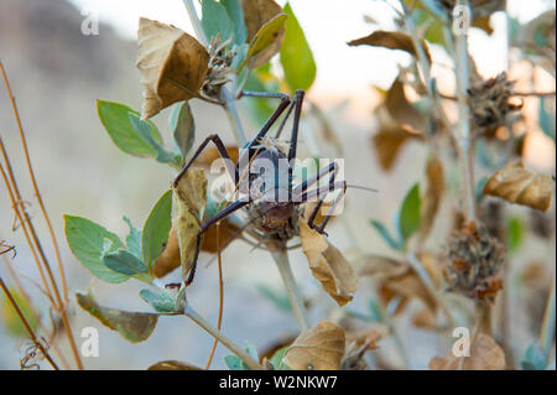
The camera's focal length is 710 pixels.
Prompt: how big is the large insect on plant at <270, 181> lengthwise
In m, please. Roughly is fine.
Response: 0.07 m.

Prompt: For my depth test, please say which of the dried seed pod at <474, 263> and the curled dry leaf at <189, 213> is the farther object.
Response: The dried seed pod.

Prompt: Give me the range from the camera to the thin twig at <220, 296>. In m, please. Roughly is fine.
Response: 0.21 m.

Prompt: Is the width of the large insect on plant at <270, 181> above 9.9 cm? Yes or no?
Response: No.

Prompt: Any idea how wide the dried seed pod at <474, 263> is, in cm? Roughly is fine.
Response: 2 cm.

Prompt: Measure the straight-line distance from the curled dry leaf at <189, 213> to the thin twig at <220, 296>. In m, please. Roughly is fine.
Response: 0.03 m.

